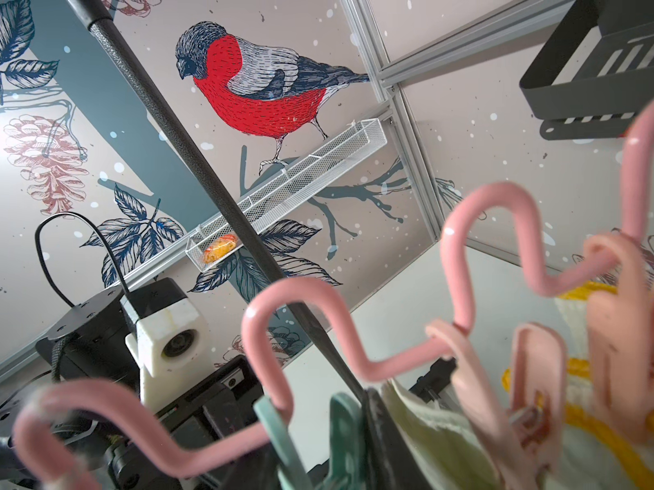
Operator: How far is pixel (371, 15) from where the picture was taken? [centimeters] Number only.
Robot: 57.2
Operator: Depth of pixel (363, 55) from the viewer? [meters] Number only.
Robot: 0.616
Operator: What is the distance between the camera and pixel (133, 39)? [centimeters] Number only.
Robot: 48.0
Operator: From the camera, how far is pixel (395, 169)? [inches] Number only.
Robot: 28.7
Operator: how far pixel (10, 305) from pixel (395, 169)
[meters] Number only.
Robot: 0.865
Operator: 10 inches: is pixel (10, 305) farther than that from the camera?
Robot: Yep
